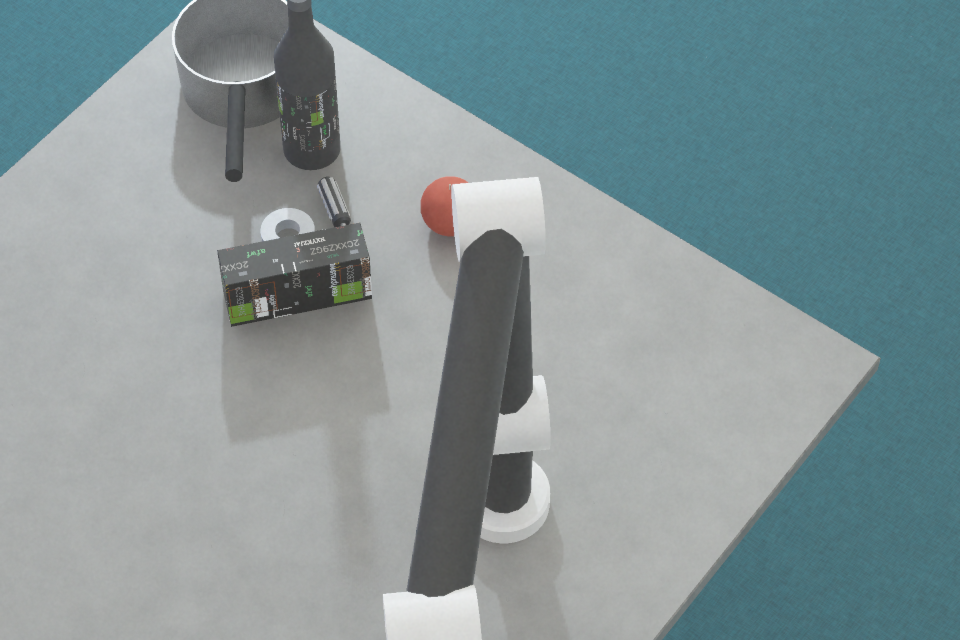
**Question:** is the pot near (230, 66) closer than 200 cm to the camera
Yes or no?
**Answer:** No

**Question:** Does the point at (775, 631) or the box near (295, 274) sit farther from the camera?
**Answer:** point at (775, 631)

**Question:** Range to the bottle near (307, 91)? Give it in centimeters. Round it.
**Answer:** 297

